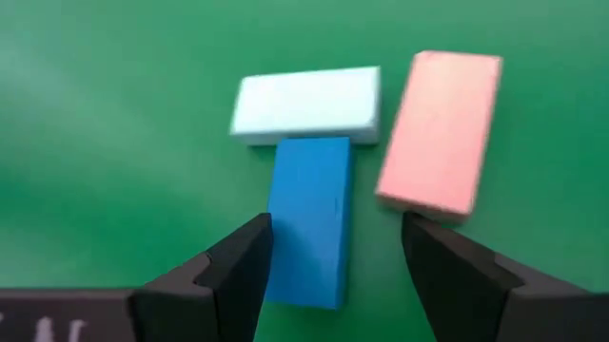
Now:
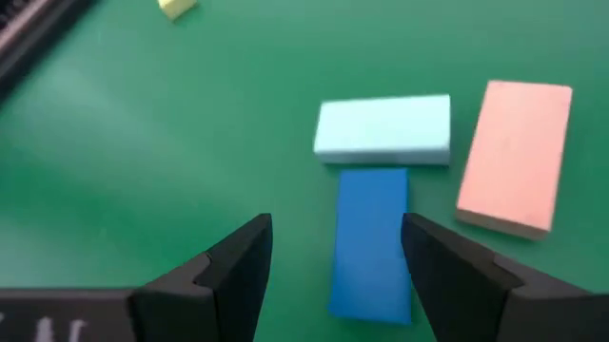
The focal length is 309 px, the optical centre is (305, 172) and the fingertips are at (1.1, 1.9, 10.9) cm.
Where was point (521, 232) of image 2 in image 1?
[444, 216]
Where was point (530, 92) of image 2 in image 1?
[459, 63]
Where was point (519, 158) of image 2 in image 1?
[444, 136]
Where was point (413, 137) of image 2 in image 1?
[336, 114]
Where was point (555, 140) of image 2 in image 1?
[481, 116]
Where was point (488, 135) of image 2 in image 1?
[414, 113]
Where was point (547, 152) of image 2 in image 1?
[473, 131]
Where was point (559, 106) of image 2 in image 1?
[487, 80]
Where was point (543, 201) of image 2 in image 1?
[466, 184]
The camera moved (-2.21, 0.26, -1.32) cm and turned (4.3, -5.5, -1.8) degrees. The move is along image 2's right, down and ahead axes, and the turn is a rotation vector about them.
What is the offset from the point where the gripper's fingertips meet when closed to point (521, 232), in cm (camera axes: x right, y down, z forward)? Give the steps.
Same point in image 1: (444, 216)
Lens distortion: small
With the camera's turn undone = (444, 216) rotated by (-4.3, 5.5, 1.8) degrees = (482, 248)
Shift in x = 482 − 521 = -39 px
Pixels from centre = 482 − 305 = 177 px
Depth = (focal length × move right − pixels from centre × move ahead) / shift = (309 × (-2.21) − 177 × (-1.32)) / (-39) = (-682.89 − (-233.64)) / (-39) = -449.25 / (-39) = 11.5 cm
Right of the camera = (x − centre x) × depth / focal length = (521 − 305) × 11.5 / 309 = 8.0 cm
Down from the camera = (y − centre y) × depth / focal length = (232 − 172) × 11.5 / 309 = 2.2 cm
From the fingertips = (right, down, depth) − fingertips = (8.0, 2.2, 11.5) − (1.1, 1.9, 10.9) = (6.9, 0.3, 0.6) cm
Between the fingers? no
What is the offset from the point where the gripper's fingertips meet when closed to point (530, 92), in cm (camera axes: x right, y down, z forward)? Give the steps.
Same point in image 1: (459, 63)
Lens distortion: small
With the camera's turn undone = (459, 63) rotated by (-4.3, 5.5, 1.8) degrees = (497, 89)
Shift in x = 497 − 530 = -33 px
Pixels from centre = 497 − 305 = 192 px
Depth = (focal length × move right − pixels from centre × move ahead) / shift = (309 × (-2.21) − 192 × (-1.32)) / (-33) = (-682.89 − (-253.44)) / (-33) = -429.45 / (-33) = 13.0 cm
Right of the camera = (x − centre x) × depth / focal length = (530 − 305) × 13.0 / 309 = 9.5 cm
Down from the camera = (y − centre y) × depth / focal length = (92 − 172) × 13.0 / 309 = -3.4 cm
From the fingertips = (right, down, depth) − fingertips = (9.5, -3.4, 13.0) − (1.1, 1.9, 10.9) = (8.4, -5.3, 2.1) cm
Between the fingers? no
